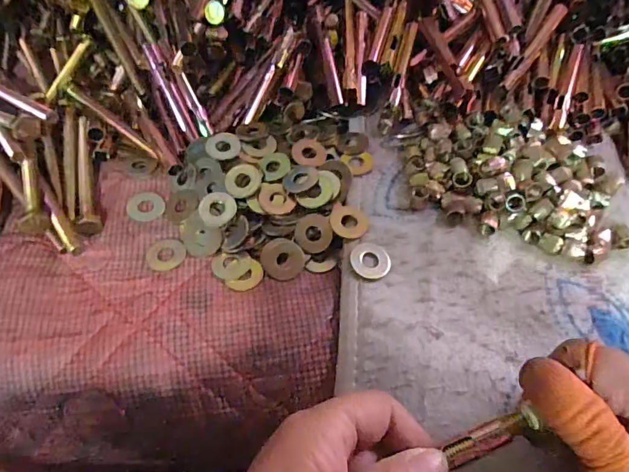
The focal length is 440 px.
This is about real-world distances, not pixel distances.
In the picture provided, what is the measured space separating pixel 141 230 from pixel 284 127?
0.13 metres

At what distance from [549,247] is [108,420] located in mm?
281

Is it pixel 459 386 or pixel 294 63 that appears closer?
pixel 459 386

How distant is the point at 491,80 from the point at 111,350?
0.33 meters

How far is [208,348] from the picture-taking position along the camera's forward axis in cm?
24.9

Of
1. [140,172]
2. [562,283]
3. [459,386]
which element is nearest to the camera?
[459,386]

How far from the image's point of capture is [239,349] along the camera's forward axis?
24.8 cm

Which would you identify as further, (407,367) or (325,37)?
(325,37)

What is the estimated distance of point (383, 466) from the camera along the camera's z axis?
0.18m

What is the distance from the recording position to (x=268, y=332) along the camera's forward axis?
0.826 feet

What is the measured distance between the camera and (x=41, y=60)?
14.67 inches

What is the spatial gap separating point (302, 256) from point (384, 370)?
86 mm

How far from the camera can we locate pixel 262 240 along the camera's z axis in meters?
0.29

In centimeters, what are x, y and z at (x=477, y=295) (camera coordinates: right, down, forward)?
(9.7, 3.6, 26.5)

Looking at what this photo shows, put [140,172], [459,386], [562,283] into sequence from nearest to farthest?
[459,386] → [562,283] → [140,172]

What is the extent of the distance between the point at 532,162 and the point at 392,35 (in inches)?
5.84

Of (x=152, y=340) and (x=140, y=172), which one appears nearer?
(x=152, y=340)

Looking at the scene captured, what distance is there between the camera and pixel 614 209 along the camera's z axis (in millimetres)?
304

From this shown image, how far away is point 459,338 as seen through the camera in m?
0.25

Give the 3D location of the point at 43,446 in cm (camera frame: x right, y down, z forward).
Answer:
(-15.9, 12.4, 25.9)

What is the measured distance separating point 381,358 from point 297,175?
132mm

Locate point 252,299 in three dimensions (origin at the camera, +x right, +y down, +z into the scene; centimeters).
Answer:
(-3.7, 3.8, 26.5)

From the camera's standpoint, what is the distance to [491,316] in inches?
10.23
